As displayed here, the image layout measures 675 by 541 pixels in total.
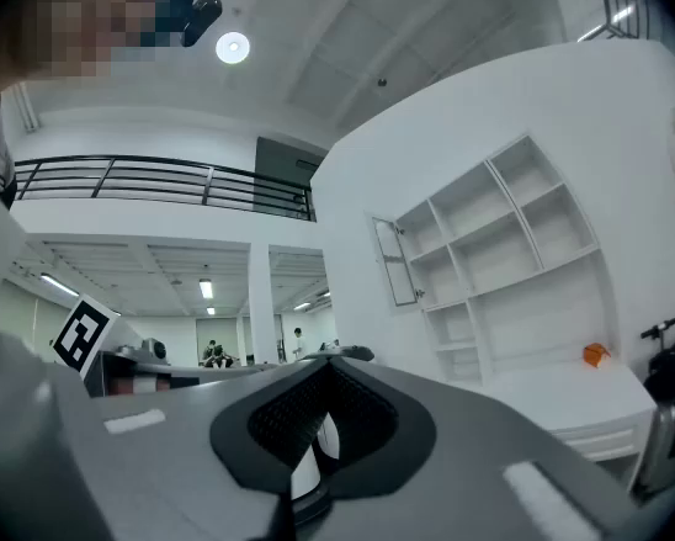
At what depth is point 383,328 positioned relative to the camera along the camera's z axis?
1.582 meters

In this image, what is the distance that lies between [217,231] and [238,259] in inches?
37.22

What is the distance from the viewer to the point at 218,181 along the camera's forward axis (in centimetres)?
216.1

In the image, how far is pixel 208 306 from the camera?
14.318ft

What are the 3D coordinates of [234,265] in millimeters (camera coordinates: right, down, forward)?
(-1675, -82, 2804)

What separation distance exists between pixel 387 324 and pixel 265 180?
2656mm

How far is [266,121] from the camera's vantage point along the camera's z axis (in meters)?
2.879

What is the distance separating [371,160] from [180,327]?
276.48 inches

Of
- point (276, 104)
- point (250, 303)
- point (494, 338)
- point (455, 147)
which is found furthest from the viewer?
point (276, 104)

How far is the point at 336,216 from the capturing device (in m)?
2.220

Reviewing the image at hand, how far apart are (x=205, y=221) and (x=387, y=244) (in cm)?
186.9

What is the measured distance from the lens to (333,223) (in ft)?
7.453

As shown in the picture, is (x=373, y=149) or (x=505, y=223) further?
(x=373, y=149)

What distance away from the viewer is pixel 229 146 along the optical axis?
8.562 feet

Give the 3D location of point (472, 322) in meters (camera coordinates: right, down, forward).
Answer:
(0.693, 0.265, 0.819)

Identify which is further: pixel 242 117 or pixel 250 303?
pixel 242 117

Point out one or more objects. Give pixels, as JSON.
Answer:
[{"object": "desk", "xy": [556, 396]}]

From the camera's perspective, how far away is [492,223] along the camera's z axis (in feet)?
2.511
